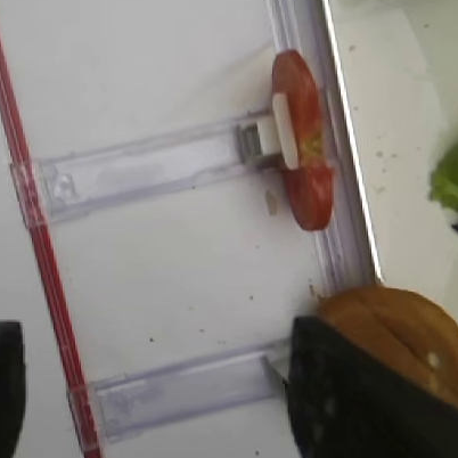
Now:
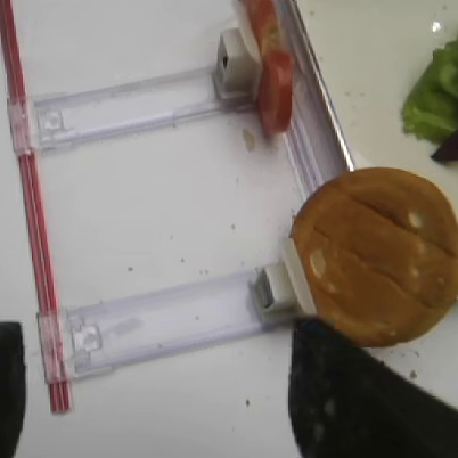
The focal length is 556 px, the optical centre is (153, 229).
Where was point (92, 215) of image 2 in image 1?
[112, 287]
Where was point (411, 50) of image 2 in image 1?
[454, 97]
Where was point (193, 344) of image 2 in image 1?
[211, 409]
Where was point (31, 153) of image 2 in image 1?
[42, 223]
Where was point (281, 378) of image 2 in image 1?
[287, 436]
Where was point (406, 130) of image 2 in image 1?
[432, 197]
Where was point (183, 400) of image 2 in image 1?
[202, 456]
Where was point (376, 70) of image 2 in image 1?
[413, 122]
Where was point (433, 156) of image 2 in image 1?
[454, 226]
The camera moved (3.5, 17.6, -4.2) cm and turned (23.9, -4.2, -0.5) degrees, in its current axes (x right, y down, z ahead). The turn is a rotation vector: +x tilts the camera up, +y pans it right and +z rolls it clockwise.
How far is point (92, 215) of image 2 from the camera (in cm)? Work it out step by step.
Match in image 1: (112, 287)
Lens distortion: small
Corrected for the turn = (112, 287) rotated by (-23.9, 4.2, 0.5) degrees = (149, 547)
Disparity in y = 547 − 215 = 332 px
Pixels from centre = 547 − 229 = 318 px
Depth = (focal length × move down − pixels from centre × move ahead) ÷ disparity = (556 × 17.6 − 318 × (-4.2)) ÷ 332 = (9785.6 − (-1335.6)) ÷ 332 = 11121.2 ÷ 332 = 33.5 cm
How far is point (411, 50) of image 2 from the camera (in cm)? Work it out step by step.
Match in image 1: (454, 97)
Lens distortion: small
Corrected for the turn = (454, 97) rotated by (-23.9, 4.2, 0.5) degrees = (506, 335)
Disparity in y = 335 − 50 = 285 px
Pixels from centre = 335 − 229 = 106 px
Depth = (focal length × move down − pixels from centre × move ahead) ÷ disparity = (556 × 17.6 − 106 × (-4.2)) ÷ 285 = (9785.6 − (-445.2)) ÷ 285 = 10230.8 ÷ 285 = 35.9 cm
